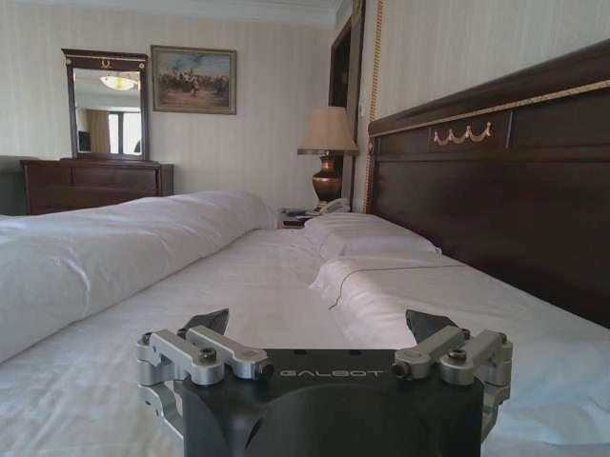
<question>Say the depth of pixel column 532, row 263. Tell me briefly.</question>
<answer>It's about 36.3 in away.</answer>
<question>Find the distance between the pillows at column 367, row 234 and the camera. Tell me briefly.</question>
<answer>Around 56.6 in.</answer>
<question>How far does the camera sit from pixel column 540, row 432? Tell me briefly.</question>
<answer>19.3 in.</answer>
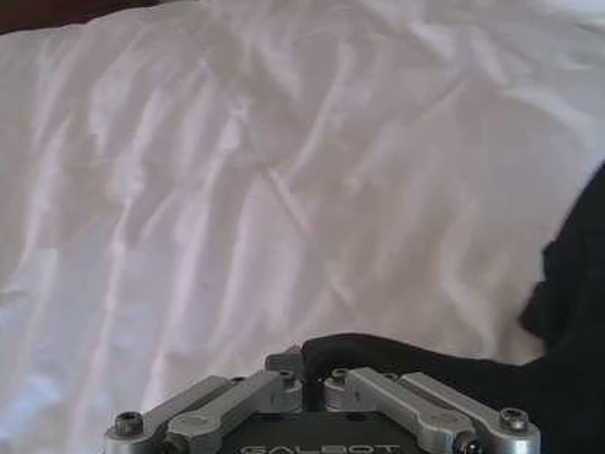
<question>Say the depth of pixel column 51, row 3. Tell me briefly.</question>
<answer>It's about 103.5 in away.</answer>
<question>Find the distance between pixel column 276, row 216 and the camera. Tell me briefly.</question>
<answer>Around 24.6 in.</answer>
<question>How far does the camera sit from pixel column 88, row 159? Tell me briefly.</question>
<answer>31.3 in.</answer>
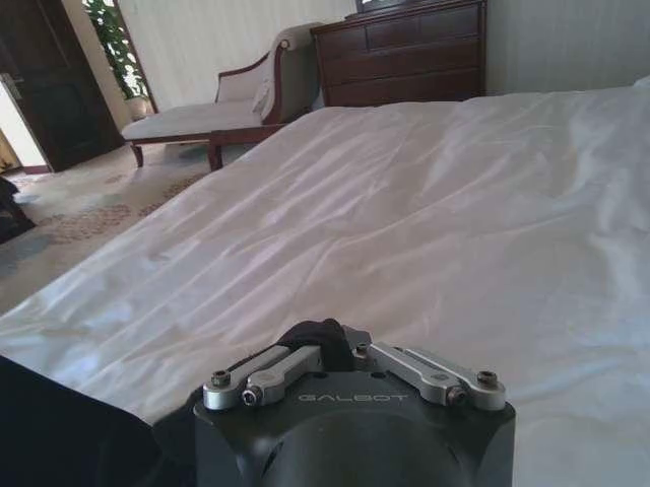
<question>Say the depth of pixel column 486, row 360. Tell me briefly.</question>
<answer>It's about 16.4 in away.</answer>
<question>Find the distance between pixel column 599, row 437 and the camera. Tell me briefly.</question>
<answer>Around 13.1 in.</answer>
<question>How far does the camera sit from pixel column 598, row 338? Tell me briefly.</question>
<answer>16.4 in.</answer>
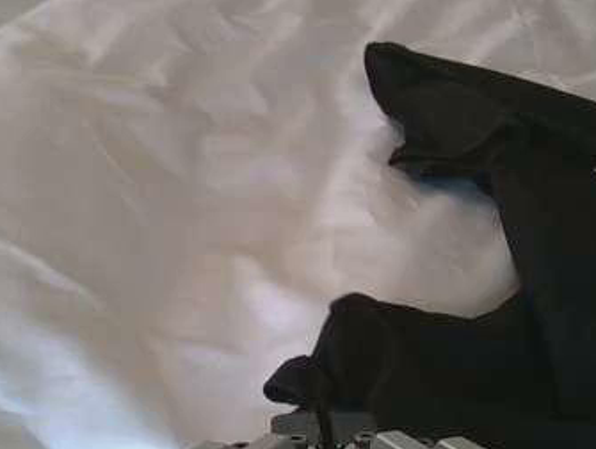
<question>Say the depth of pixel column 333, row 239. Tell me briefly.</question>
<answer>It's about 15.5 in away.</answer>
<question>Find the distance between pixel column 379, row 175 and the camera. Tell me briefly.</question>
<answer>Around 18.5 in.</answer>
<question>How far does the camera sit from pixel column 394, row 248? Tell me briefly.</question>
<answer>15.5 in.</answer>
